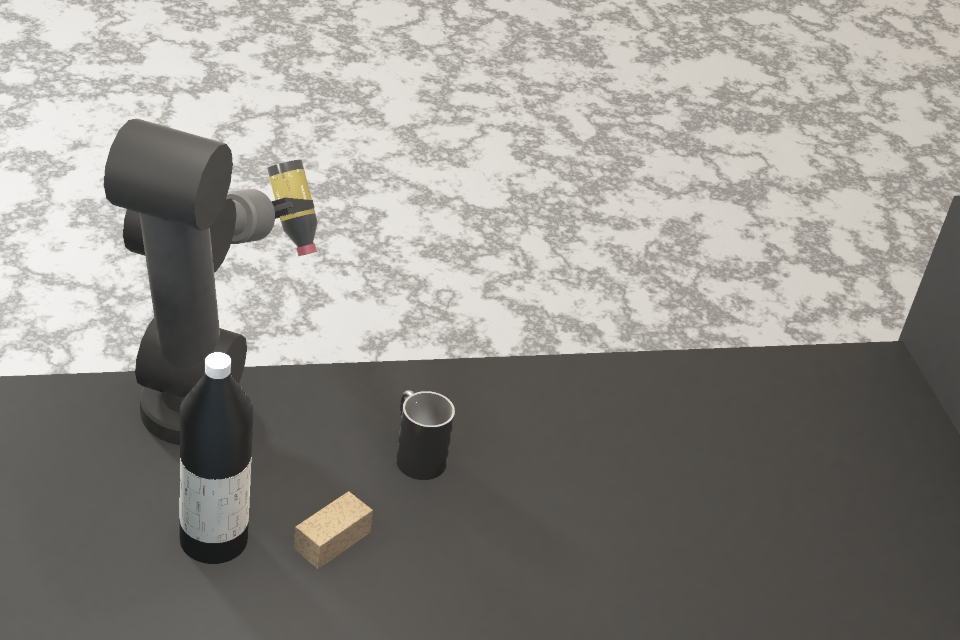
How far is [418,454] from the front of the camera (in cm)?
214.5

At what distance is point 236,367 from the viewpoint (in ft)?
7.11

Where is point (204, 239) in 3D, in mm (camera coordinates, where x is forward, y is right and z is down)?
(1946, -343, -100)

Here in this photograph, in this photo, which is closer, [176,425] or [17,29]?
[176,425]

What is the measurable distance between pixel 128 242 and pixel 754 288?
2270 millimetres

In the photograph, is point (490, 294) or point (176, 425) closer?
point (176, 425)

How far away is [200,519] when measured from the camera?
77.24 inches

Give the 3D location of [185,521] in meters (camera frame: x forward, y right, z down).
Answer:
(1.983, -0.374, 0.256)

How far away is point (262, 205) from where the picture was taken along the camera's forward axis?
226.7 cm

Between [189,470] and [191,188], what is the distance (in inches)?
13.87

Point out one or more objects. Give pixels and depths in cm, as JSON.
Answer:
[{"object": "bottle", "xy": [296, 188], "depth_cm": 240.6}, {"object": "box", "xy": [333, 529], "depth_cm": 202.4}]

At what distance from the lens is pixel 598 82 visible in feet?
15.60

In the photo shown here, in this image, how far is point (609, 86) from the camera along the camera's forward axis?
4.74 meters

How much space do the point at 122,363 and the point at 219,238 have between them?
1492mm

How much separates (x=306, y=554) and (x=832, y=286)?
7.859 ft

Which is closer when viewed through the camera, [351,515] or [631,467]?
[351,515]

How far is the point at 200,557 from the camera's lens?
2.01 metres

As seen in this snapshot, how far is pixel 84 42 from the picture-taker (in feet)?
14.97
